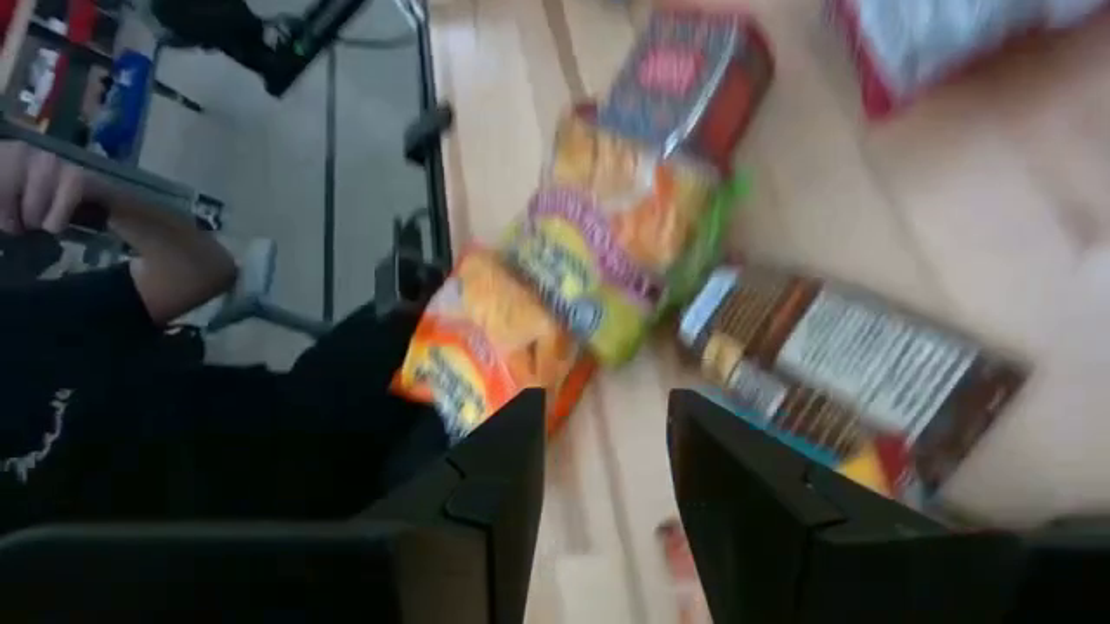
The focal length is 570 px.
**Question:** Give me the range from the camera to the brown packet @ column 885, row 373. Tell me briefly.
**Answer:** The depth is 23.3 cm.

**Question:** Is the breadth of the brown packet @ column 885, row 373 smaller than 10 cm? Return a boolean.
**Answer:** true

